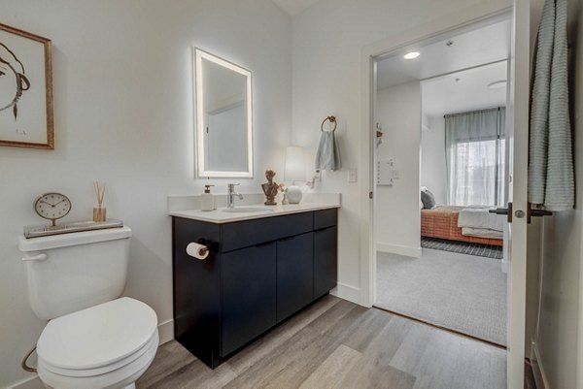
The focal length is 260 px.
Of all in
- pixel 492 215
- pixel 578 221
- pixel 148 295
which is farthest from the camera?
pixel 492 215

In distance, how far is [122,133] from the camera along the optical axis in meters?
1.50

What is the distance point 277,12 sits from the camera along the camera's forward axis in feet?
8.04

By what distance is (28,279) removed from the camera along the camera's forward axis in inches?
43.5

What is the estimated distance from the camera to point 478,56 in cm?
286

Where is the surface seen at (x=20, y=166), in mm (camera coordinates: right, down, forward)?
(-1240, -129, 1193)

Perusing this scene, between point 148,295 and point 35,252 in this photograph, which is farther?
point 148,295

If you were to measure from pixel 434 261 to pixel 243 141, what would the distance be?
2802 mm

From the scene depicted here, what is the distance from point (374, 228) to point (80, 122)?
6.79 ft

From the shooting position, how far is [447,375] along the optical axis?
1.37 metres

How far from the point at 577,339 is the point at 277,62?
102 inches

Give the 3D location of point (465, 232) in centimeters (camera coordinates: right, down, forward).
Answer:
(268, 58, 400)

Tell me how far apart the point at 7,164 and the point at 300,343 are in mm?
1777

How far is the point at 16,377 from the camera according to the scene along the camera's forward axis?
1205 mm

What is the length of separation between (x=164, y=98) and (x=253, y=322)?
4.96ft

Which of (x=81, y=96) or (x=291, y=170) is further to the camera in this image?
(x=291, y=170)

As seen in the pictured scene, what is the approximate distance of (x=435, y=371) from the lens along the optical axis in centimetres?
141

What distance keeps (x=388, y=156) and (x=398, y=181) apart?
1.32 ft

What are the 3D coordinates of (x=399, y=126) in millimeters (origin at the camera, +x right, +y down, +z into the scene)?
(1528, -959, 3674)

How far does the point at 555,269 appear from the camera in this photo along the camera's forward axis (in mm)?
1135

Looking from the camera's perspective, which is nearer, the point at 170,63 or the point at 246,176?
the point at 170,63

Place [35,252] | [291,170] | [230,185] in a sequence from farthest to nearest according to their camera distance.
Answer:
[291,170] → [230,185] → [35,252]

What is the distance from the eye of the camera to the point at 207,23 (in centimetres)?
190
